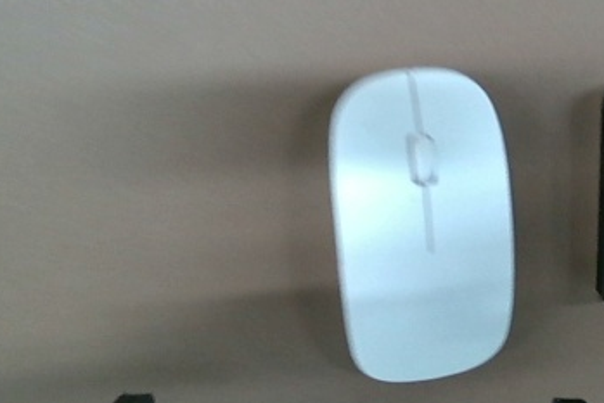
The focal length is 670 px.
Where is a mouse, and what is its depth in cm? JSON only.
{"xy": [419, 173], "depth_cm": 22.1}
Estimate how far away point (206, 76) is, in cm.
22.0
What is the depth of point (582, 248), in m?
0.259
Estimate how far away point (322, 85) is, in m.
0.228
